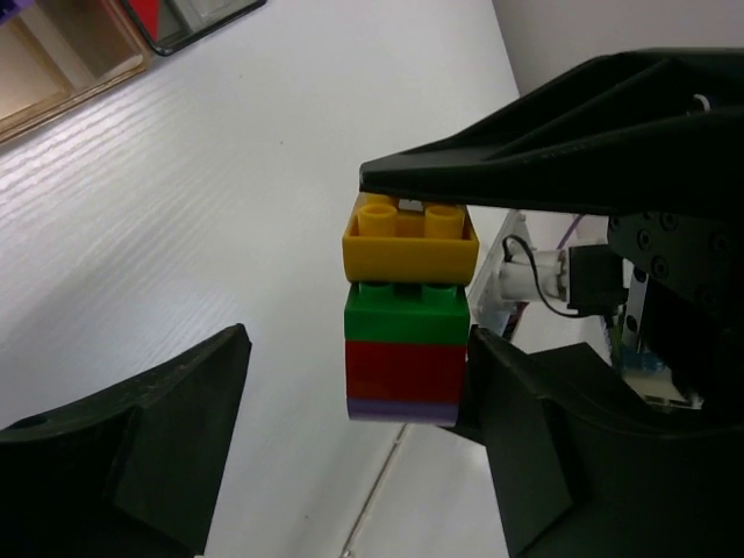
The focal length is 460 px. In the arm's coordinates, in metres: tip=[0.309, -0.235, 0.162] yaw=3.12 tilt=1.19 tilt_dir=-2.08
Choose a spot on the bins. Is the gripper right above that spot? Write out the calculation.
Bins: at (47, 70)
Spot straight below the gripper: (147, 332)
Error right in the image ≈ -0.056 m
Error up in the image ≈ 0.126 m
Image right, in the arm's axes = (cos(yaw), sin(yaw)) = (cos(3.12), sin(3.12)) = (-1.000, 0.022)
Image up, in the arm's axes = (-sin(yaw), cos(yaw)) = (-0.022, -1.000)
Move = error right × image right + error up × image up = -0.056 × (-1.000, 0.022) + 0.126 × (-0.022, -1.000) = (0.053, -0.127) m
New position = tip + move = (0.309, -0.235) + (0.053, -0.127) = (0.362, -0.362) m
Length of the move = √(0.053² + (-0.127)²) = 0.138 m
Lined up (within 0.02 m)? 0.138 ≥ 0.02, so no
